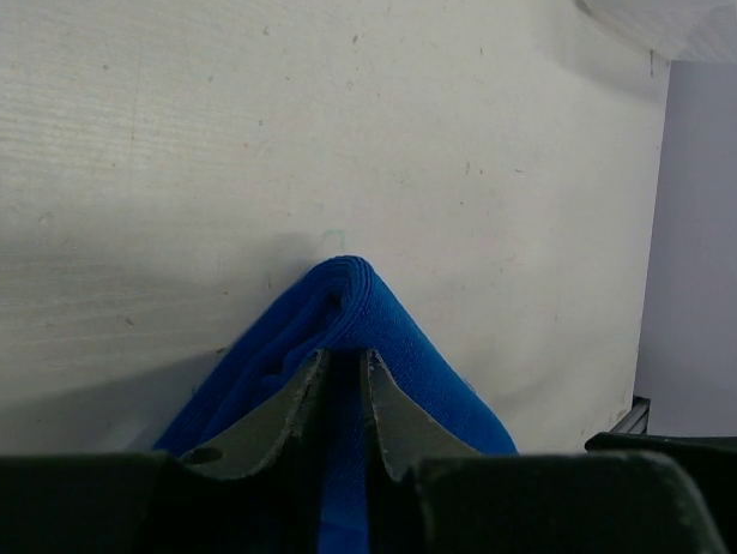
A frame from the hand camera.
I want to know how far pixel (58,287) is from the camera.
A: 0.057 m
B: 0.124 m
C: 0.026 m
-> B
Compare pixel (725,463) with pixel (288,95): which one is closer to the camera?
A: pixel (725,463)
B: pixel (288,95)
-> B
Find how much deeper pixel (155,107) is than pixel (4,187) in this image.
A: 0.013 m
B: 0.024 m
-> B
